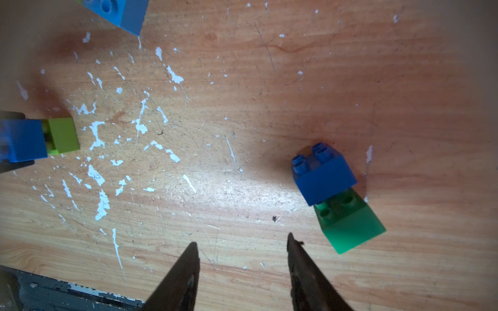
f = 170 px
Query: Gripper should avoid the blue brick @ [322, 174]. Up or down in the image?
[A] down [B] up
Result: [A] down
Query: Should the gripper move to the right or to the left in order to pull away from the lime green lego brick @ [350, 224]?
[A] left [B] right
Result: [A] left
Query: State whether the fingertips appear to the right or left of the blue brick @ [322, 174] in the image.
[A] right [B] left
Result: [B] left
